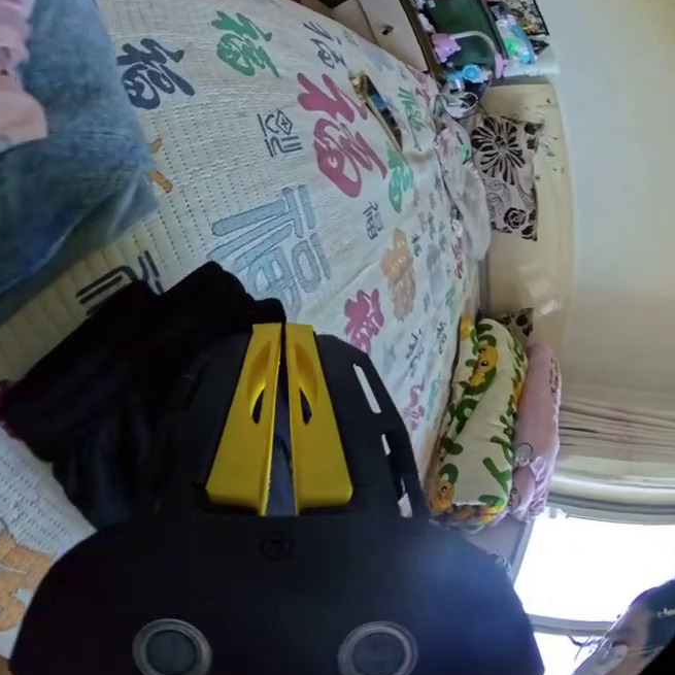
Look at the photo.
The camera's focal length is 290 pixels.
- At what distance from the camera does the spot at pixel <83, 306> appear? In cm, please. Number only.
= 15.8
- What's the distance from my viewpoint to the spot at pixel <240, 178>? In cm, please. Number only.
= 26.2
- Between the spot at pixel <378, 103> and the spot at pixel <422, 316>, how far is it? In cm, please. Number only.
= 54.6
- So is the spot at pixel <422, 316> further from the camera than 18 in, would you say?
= yes
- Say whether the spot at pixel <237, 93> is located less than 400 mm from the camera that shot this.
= yes
